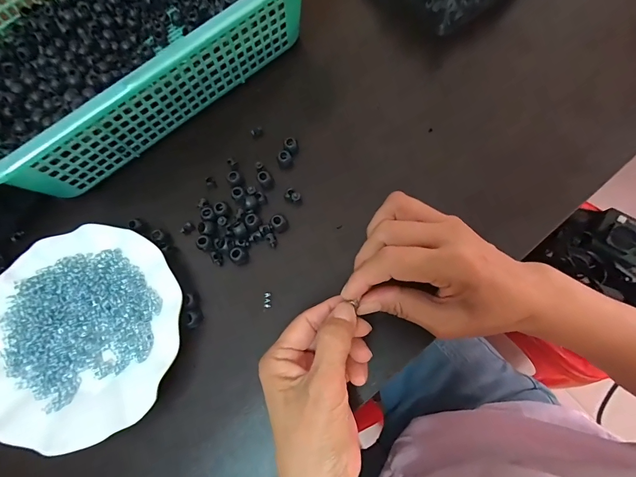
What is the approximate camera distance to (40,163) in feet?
0.951

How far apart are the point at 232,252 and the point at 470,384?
1.037 ft

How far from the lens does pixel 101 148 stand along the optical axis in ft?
1.054

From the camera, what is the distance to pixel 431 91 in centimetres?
40.1

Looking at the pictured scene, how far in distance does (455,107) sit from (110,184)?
1.287 ft

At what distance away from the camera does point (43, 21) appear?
386 millimetres

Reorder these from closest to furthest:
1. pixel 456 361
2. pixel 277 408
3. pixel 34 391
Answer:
pixel 277 408 < pixel 34 391 < pixel 456 361

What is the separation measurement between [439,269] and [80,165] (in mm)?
331

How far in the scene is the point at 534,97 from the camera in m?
0.329

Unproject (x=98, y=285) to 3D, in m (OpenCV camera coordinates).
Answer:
(-0.200, 0.043, 0.310)

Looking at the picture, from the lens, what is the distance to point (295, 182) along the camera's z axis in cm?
35.2

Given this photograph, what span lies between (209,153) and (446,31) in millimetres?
288

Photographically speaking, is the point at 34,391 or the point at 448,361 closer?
the point at 34,391

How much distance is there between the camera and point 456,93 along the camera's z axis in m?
0.384

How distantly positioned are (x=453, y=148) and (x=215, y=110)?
0.280 m

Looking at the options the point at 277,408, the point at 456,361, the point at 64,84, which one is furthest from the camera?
the point at 456,361

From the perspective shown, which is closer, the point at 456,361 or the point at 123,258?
the point at 123,258

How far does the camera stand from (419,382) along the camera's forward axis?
1.414ft

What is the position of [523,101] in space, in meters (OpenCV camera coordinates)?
(0.204, -0.136, 0.338)

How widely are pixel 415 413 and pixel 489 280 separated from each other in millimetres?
287

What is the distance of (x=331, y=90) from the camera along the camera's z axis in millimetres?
435

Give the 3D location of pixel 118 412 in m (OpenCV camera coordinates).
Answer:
(-0.159, 0.139, 0.272)

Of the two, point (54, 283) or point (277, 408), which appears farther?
point (54, 283)
